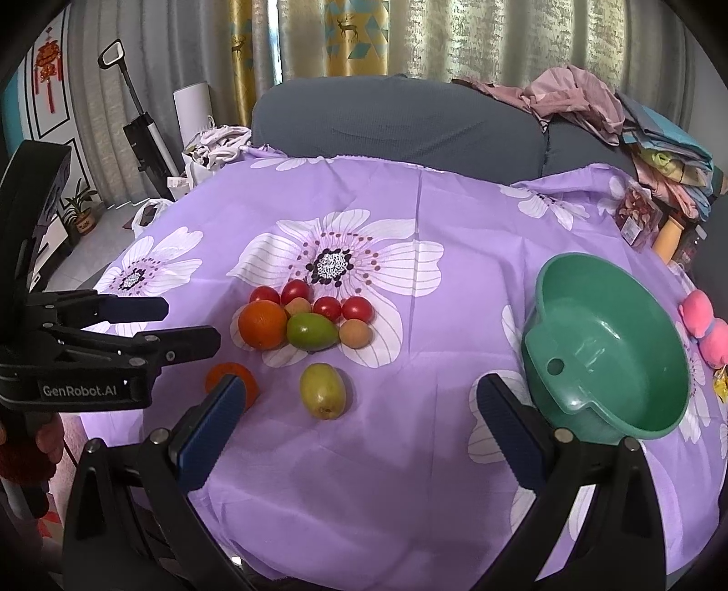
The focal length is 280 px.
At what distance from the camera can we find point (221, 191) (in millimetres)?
478

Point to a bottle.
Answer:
[669,237]

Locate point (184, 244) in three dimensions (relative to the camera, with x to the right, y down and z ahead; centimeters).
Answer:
(-27.5, -8.1, 35.7)

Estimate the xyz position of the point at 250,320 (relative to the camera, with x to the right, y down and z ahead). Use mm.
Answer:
(-98, 19, 224)

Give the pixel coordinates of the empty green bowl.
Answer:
(605,350)

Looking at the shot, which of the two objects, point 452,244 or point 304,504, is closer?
point 304,504

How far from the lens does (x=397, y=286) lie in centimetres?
28.7

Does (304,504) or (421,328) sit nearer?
(304,504)

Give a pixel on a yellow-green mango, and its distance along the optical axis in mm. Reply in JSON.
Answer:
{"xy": [323, 391], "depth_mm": 188}

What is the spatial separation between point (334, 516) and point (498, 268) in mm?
275

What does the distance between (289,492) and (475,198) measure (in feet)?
1.613

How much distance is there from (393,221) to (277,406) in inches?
10.56

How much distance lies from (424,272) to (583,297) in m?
0.193

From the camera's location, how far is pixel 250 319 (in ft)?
0.737

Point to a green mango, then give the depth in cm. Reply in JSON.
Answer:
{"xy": [312, 331], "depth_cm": 23.2}

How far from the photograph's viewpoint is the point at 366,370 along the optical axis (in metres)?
0.233

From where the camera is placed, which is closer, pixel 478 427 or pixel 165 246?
pixel 478 427

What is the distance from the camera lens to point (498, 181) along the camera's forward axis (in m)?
0.547

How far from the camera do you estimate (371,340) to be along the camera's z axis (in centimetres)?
25.4

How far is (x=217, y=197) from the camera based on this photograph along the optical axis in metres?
0.457

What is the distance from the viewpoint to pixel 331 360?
239mm

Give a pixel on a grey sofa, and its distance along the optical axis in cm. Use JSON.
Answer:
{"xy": [387, 118], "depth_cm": 55.0}
